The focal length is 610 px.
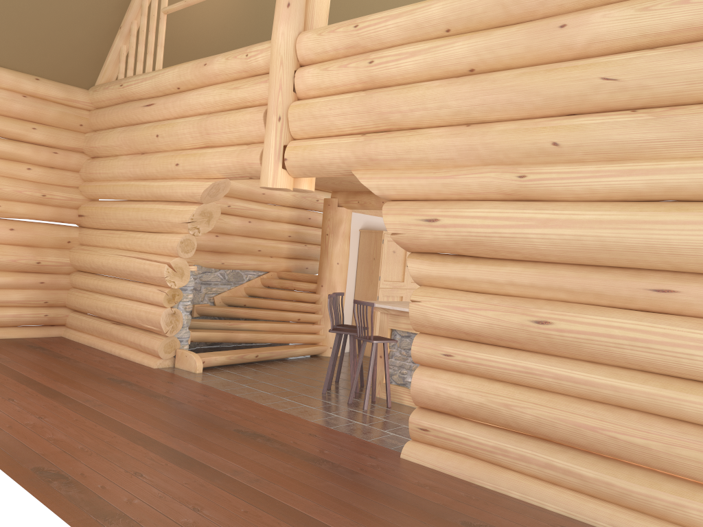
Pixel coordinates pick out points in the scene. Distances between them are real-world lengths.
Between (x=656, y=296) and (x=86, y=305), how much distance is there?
890 cm

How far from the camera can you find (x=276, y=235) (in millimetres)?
11881

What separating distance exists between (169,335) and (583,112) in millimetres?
6350

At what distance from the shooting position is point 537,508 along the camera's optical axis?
4793 mm

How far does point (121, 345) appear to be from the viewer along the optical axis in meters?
9.58

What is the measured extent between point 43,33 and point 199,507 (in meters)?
8.59

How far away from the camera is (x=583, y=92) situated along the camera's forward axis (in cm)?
490

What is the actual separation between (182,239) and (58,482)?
4.69 m

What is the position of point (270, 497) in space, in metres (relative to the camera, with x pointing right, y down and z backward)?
(-0.60, 1.75, -4.56)

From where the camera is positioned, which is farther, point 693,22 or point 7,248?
point 7,248

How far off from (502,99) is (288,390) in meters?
4.74

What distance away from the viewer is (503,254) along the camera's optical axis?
5.35m

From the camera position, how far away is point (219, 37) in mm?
11454

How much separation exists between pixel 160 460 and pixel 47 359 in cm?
457

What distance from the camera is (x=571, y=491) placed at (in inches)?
189

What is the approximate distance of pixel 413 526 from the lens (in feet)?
14.0

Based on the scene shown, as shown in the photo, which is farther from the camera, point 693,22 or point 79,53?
point 79,53

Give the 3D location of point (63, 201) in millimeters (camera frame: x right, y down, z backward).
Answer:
(-5010, -1081, -10591)

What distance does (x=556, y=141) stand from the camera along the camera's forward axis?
16.4ft

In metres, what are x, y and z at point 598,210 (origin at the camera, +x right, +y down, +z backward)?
(1.93, -0.42, -4.75)

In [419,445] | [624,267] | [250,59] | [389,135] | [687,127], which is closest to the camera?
[687,127]

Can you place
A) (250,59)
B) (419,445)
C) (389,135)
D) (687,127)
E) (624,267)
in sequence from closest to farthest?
(687,127), (624,267), (419,445), (389,135), (250,59)

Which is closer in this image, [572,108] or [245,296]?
[572,108]
